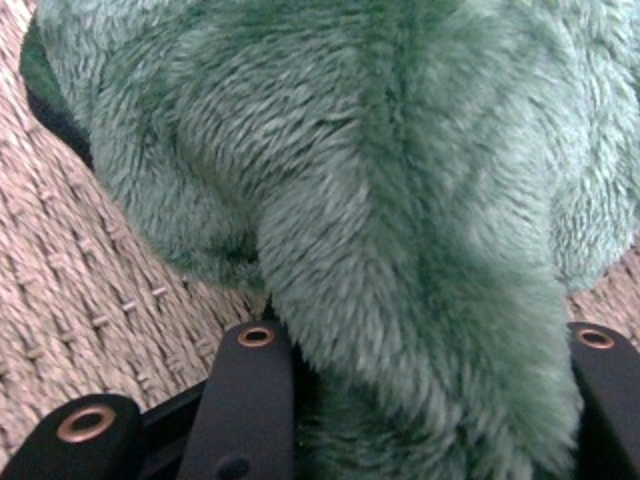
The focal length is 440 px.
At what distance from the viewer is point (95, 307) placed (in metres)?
0.158

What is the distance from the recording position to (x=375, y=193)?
70mm

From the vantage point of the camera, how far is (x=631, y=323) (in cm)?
15.6

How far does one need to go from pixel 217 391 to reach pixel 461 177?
0.050 meters

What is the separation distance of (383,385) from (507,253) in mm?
28

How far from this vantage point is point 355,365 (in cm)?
6.8

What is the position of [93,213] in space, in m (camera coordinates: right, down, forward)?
(-0.082, -0.010, 0.165)

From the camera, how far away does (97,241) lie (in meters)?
0.163

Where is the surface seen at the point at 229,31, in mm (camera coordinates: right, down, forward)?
(-16, -36, 77)

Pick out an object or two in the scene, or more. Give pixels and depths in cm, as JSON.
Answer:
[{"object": "green plush toy", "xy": [407, 201], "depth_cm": 6.9}]

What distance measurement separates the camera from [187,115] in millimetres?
80

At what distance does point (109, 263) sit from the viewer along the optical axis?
16.1 centimetres

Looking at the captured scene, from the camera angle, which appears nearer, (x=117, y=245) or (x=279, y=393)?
(x=279, y=393)

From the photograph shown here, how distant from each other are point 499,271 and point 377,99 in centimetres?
3.4

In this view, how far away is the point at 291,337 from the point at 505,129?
51 millimetres

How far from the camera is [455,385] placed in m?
0.062

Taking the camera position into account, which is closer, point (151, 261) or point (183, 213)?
point (183, 213)

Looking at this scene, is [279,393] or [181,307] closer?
[279,393]
